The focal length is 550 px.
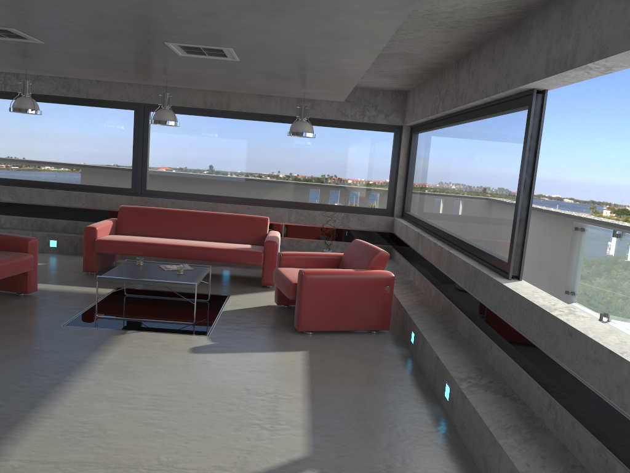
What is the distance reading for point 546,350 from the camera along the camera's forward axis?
340 cm

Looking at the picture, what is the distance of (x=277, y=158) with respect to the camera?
8.97 metres

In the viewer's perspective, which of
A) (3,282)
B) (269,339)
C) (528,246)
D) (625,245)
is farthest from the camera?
(528,246)

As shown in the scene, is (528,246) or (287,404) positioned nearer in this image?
(287,404)

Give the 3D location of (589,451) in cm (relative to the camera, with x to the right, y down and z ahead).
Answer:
(143, 112, 284)

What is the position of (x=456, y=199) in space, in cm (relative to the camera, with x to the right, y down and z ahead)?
(161, -42, 623)

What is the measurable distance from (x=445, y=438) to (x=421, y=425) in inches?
8.3

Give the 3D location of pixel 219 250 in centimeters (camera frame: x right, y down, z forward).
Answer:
(-128, 19, 730)

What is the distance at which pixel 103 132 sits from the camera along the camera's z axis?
8.84m

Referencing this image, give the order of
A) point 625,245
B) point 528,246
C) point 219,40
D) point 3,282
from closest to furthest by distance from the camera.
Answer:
point 219,40, point 3,282, point 625,245, point 528,246

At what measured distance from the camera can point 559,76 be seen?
3.62 meters

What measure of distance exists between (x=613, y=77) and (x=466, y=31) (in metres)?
15.5

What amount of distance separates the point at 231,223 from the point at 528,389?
538 cm

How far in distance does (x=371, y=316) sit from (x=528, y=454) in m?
2.89

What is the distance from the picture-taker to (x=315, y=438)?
3.54 metres

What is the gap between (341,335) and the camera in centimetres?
569

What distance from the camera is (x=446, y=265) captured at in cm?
575

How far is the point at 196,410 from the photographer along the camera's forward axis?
3787 millimetres

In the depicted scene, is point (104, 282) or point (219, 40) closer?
point (219, 40)

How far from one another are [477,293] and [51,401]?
135 inches

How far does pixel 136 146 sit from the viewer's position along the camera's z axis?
883cm

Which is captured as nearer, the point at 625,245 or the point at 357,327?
the point at 357,327

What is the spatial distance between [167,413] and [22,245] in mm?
3412
